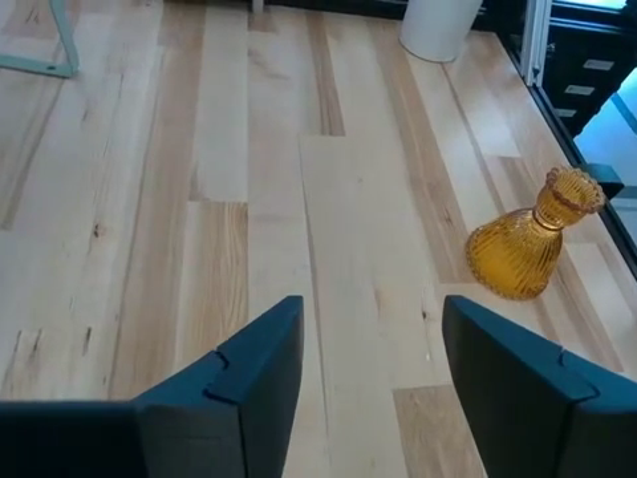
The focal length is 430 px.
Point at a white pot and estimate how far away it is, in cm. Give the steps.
Position in the image: (438, 19)
Edges: (401, 31), (467, 31)
Apparent size = 467 - 401 = 66 px
Physical size ≈ 7.6 cm
Distance = focal length * physical size / apparent size = 430 * 7.6 / 66 = 49.5 cm
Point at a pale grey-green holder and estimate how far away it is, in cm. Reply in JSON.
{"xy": [64, 71], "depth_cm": 38.8}
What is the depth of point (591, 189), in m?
0.283
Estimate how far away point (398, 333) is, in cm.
29.9
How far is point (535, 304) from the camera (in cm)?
33.4
